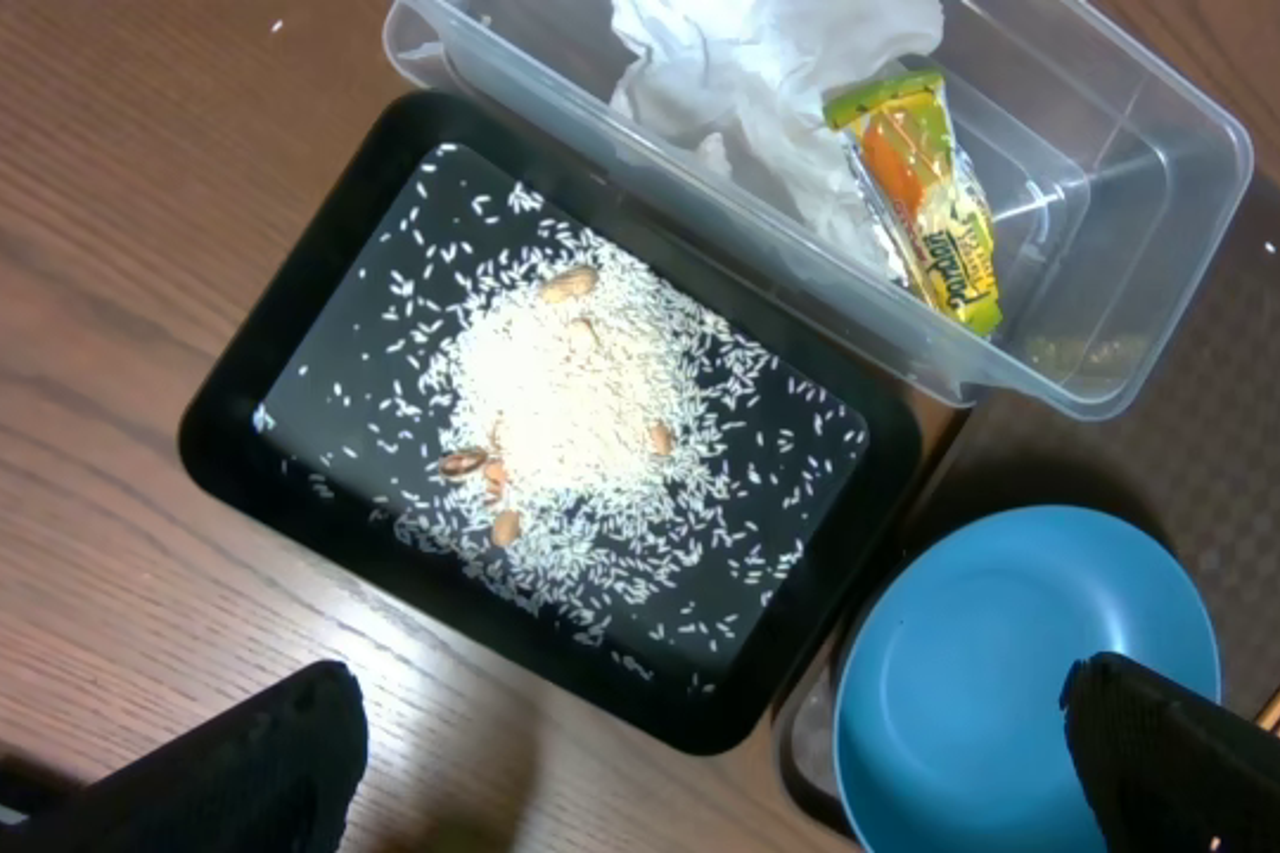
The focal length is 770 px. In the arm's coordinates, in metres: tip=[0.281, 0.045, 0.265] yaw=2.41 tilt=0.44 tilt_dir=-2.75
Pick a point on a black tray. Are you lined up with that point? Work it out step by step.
Black tray: at (254, 472)
Where the gripper would land: (592, 466)
Gap right in the picture ≈ -0.148 m
Gap up in the picture ≈ -0.001 m
Picture right, in the arm's axes = (cos(yaw), sin(yaw)) = (cos(2.41), sin(2.41)) = (-0.744, 0.668)
Picture up, in the arm's axes = (-sin(yaw), cos(yaw)) = (-0.668, -0.744)
Move = gap right × picture right + gap up × picture up = -0.148 × (-0.744, 0.668) + (-0.001) × (-0.668, -0.744) = (0.111, -0.098) m
Goal = tip + move = (0.281, 0.045) + (0.111, -0.098) = (0.392, -0.053) m
Distance to move = √(0.111² + (-0.098)²) = 0.148 m
Lined up (within 0.02 m)? 0.148 ≥ 0.02, so no
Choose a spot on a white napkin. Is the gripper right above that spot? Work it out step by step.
White napkin: at (733, 74)
Where the gripper would land: (592, 466)
Gap right in the picture ≈ 0.059 m
Gap up in the picture ≈ 0.174 m
Picture right, in the arm's axes = (cos(yaw), sin(yaw)) = (cos(2.41), sin(2.41)) = (-0.744, 0.668)
Picture up, in the arm's axes = (-sin(yaw), cos(yaw)) = (-0.668, -0.744)
Move = gap right × picture right + gap up × picture up = 0.059 × (-0.744, 0.668) + 0.174 × (-0.668, -0.744) = (-0.160, -0.090) m
Goal = tip + move = (0.281, 0.045) + (-0.160, -0.090) = (0.121, -0.045) m
Distance to move = √((-0.160)² + (-0.090)²) = 0.184 m
Lined up (within 0.02 m)? 0.184 ≥ 0.02, so no
